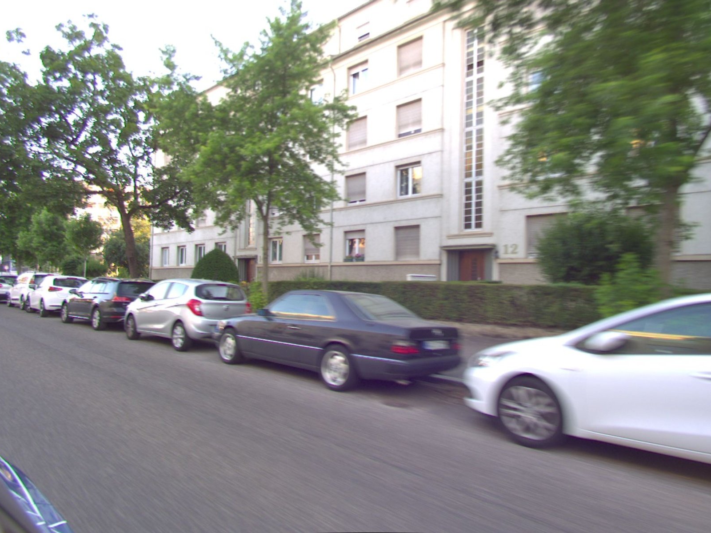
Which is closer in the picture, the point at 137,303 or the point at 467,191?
the point at 137,303

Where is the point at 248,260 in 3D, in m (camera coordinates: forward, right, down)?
(31.99, -7.62, -0.41)

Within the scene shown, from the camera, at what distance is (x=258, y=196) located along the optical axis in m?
14.1

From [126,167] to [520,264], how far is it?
62.7 ft

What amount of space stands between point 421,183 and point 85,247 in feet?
74.5

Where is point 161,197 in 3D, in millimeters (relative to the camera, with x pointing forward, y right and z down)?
(26176, -11225, -3863)

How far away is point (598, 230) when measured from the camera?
919 centimetres

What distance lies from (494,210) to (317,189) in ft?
25.1

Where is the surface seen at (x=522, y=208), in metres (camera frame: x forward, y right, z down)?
(17.57, 6.73, -2.28)

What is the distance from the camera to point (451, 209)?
20.1 meters

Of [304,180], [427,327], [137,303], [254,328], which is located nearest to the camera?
[427,327]

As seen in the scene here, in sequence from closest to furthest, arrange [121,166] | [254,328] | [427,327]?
[427,327]
[254,328]
[121,166]

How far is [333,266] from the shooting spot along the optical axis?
24952 mm

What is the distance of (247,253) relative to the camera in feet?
103

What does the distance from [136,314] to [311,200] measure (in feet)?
24.4

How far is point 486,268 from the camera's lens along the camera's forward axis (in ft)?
62.0

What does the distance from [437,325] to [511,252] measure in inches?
509

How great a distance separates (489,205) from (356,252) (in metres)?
8.02

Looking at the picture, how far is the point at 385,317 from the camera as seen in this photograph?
6088 mm

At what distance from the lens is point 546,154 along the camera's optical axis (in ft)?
20.6

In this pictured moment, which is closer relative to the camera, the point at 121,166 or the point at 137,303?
the point at 137,303

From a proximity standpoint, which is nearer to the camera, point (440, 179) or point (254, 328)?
point (254, 328)

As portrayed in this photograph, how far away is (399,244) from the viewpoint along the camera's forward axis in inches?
869
